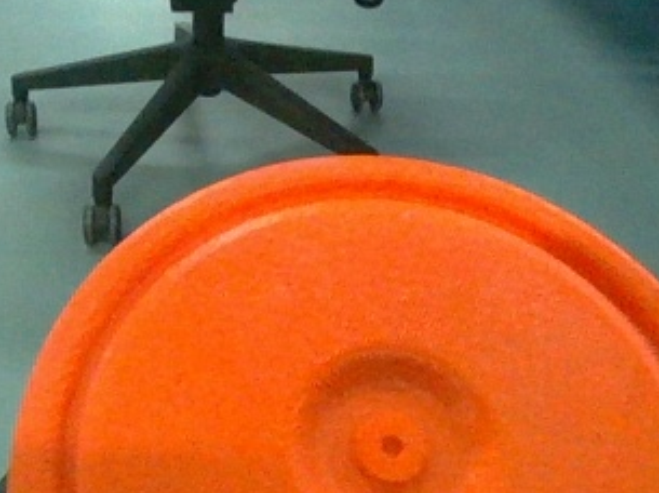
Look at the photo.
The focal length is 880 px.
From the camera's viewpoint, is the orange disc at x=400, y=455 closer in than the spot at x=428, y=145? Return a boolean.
True
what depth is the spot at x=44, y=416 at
6.3 cm.
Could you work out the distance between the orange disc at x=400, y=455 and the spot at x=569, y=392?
1.3 cm.
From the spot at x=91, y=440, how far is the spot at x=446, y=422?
2.6 cm.
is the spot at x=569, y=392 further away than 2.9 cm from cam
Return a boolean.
True
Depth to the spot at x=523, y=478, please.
6.6 cm.
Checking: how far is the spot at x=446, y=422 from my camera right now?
6.6 cm.
